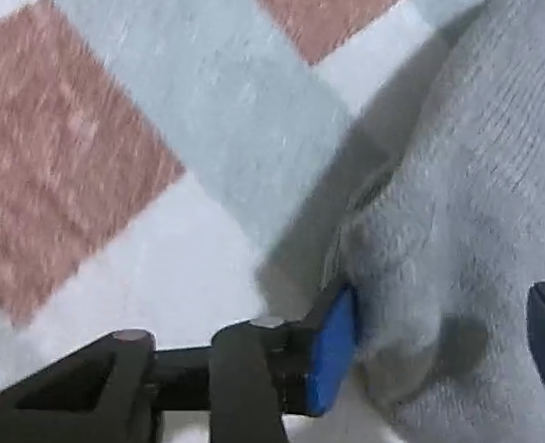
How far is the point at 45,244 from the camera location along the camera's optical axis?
0.159 metres

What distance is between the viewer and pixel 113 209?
17.1cm

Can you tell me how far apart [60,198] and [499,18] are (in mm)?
145

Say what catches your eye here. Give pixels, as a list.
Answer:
- grey fleece garment [542,153]

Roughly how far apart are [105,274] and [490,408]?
0.357ft

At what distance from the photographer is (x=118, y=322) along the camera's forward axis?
0.534 ft

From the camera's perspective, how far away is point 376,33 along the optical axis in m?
0.239

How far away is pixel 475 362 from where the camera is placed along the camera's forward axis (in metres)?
0.164

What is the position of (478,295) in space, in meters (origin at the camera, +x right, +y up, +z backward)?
(0.055, -0.021, -0.167)

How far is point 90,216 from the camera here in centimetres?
16.7

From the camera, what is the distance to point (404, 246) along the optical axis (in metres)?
0.152

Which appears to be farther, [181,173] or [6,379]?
[181,173]

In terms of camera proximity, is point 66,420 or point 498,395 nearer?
point 66,420

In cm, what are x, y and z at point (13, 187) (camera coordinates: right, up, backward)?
(-6.9, 0.7, -15.8)

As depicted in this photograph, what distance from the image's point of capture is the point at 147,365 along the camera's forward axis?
3.76 inches

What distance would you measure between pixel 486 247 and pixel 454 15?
0.461ft

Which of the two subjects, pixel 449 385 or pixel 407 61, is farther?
pixel 407 61
